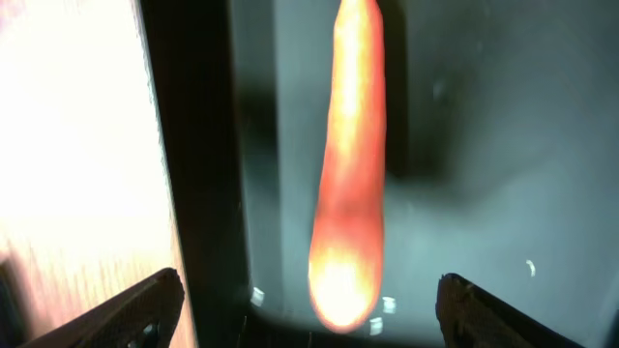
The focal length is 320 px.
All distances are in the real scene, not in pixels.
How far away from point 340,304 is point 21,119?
7.27 inches

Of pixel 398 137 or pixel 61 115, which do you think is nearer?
pixel 398 137

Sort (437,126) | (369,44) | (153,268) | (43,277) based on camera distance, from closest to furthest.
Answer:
(369,44), (437,126), (153,268), (43,277)

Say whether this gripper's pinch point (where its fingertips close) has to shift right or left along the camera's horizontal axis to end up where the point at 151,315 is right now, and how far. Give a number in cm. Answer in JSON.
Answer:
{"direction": "left", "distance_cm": 3.9}

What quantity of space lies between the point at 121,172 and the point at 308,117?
10.4 centimetres

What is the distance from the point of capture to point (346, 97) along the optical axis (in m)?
0.108

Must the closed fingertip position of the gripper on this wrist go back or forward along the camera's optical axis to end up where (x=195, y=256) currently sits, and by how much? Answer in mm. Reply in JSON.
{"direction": "forward", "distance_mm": 28}

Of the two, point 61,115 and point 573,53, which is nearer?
point 573,53

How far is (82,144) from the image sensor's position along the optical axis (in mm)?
160

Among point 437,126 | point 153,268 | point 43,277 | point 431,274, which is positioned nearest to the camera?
point 437,126

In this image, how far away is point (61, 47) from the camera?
14.3cm

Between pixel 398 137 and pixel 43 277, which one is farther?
pixel 43 277

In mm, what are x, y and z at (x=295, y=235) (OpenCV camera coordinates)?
(-7, 29, 152)

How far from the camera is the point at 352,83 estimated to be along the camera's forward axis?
10.6 centimetres

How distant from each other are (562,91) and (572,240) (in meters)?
0.062

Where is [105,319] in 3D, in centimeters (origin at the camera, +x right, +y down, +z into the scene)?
(-4.1, 2.9, 6.3)

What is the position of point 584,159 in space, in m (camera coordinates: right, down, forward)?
(0.103, -0.006, 0.117)

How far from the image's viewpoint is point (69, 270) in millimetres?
196

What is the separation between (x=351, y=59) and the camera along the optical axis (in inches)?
4.08

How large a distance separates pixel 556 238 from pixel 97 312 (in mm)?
160

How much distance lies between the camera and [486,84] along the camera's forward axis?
0.115 metres

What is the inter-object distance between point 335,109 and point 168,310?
3.25 inches

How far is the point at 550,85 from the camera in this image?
4.36 inches

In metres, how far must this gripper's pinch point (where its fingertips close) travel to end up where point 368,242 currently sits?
0.035

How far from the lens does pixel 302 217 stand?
0.148 metres

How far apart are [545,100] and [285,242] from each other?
0.122 metres

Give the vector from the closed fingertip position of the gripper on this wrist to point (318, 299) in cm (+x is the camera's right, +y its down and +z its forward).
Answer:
(0.4, 1.9, 3.8)
